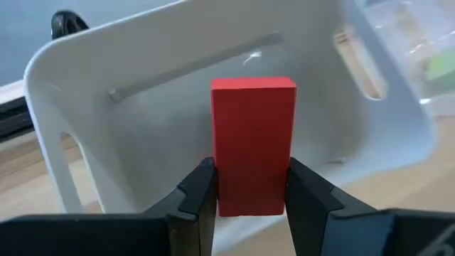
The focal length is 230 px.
Compute the depth of the red block in camera coordinates.
Answer: It's 83 millimetres away.
Please tell me the depth of the white bin located at (119, 77) as seen from the camera.
Answer: Somewhere near 162 millimetres.
Planning a pinch grasp: is the red block narrower than the 66 millimetres finger gap? (Y/N)
Answer: Y.
Give me the longest visible dimension of the red block.
Answer: close to 58 millimetres
